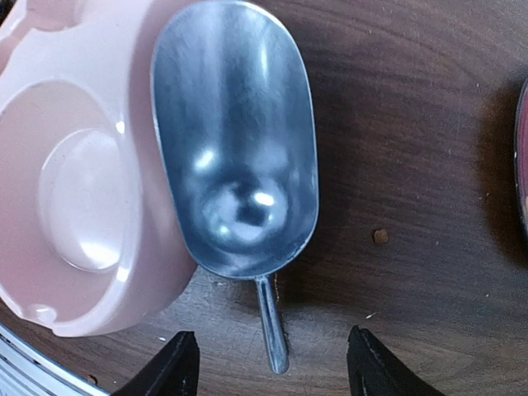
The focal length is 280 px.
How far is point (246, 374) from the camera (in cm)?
14.7
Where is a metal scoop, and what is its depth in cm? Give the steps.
Position in the image: (233, 110)
Opposite edges: (172, 194), (317, 180)
Size in the image = √((317 − 172)² + (194 − 180)²) = 146 px
Real size ≈ 5.7 cm
Depth = focal length × real size ÷ size in the image = 280 × 5.7 ÷ 146 = 10.9 cm
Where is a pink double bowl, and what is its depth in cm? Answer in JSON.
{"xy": [94, 256], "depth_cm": 14.8}
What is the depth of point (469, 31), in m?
0.141
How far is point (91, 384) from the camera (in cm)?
15.3
